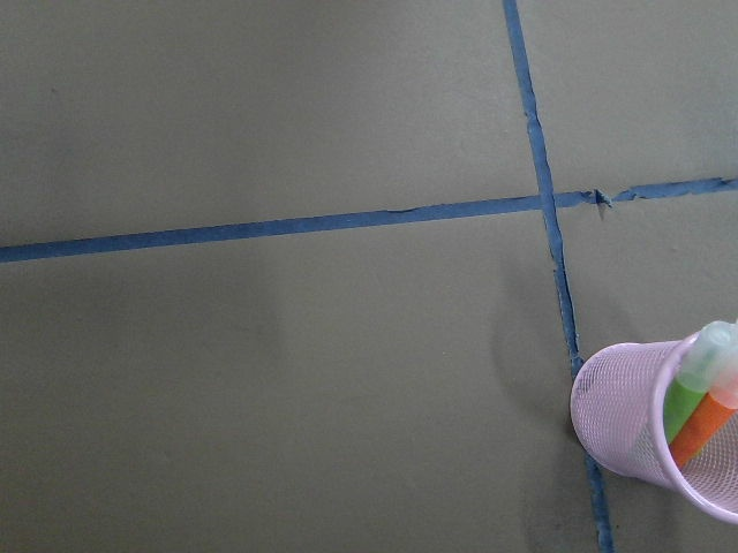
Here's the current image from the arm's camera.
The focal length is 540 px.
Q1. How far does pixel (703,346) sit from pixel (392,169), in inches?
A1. Approx. 8.2 in.

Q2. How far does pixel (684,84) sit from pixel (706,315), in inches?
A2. Approx. 6.5 in.

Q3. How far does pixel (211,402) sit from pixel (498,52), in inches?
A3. Approx. 12.1 in.

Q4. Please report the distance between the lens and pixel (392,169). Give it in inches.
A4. Approx. 14.2 in.

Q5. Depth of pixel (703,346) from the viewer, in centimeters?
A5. Approx. 24.0 cm.

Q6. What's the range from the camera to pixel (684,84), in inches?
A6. Approx. 15.0 in.

